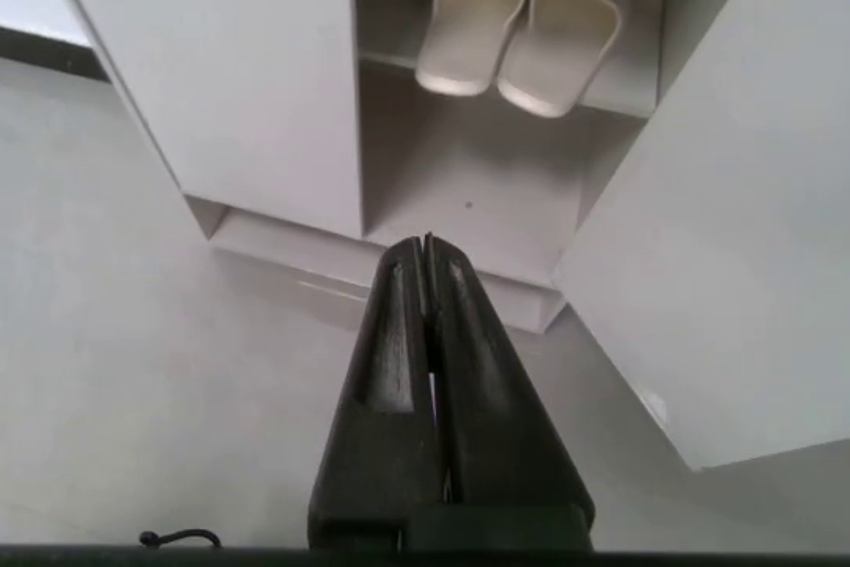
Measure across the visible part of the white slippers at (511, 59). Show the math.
Actual span ~ 18.9 cm
Edges: (419, 59), (603, 59)
Apparent span = 603 - 419 = 184 px
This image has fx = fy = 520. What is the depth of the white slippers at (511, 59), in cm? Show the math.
Distance = focal length * actual span / apparent span = 520 * 18.9 / 184 = 53.4 cm
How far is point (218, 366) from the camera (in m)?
0.816
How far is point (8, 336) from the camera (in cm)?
83.6
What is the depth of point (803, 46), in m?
0.322
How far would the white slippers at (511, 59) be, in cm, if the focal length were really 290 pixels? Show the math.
Distance = focal length * actual span / apparent span = 290 * 18.9 / 184 = 29.8 cm
